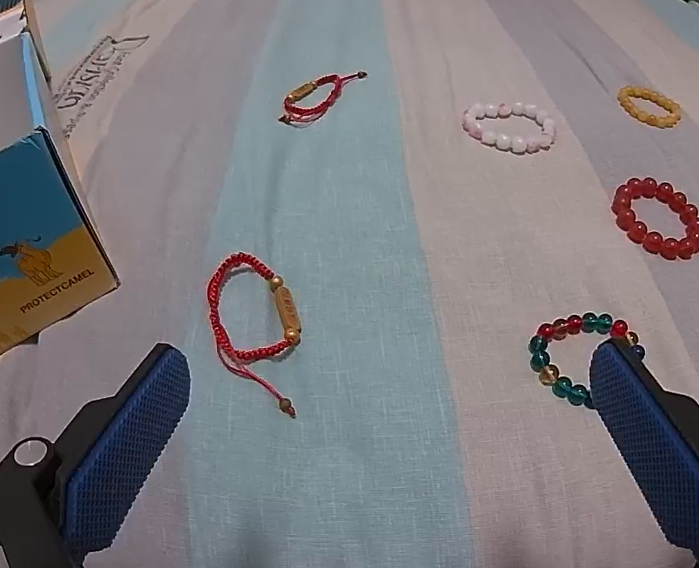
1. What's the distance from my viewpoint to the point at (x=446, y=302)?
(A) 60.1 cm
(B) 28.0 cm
B
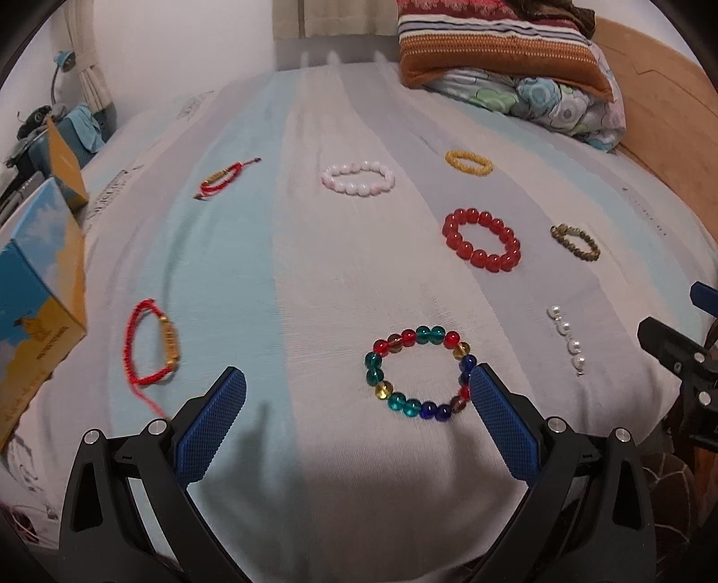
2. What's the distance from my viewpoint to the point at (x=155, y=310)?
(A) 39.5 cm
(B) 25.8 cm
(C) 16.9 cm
C
